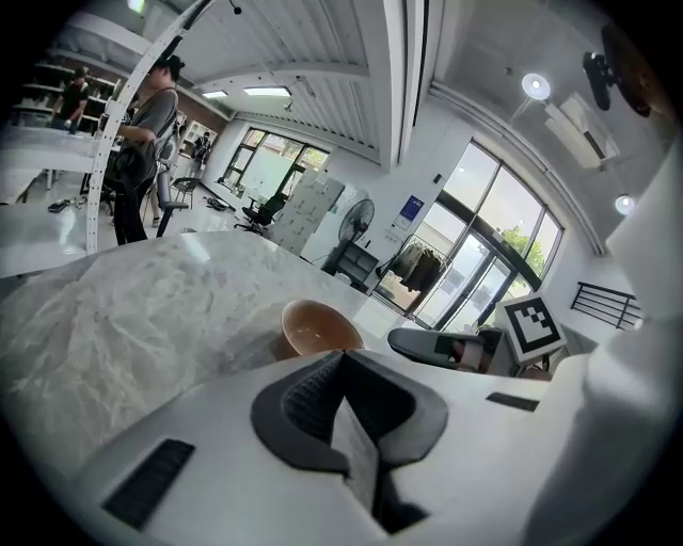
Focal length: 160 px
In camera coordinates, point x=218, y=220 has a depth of 2927 millimeters.
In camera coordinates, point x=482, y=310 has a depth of 3015 millimeters.
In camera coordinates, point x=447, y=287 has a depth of 3218 millimeters.
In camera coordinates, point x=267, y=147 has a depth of 3737 millimeters.
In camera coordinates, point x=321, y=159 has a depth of 3517 millimeters.
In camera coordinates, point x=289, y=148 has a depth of 3621 millimeters.
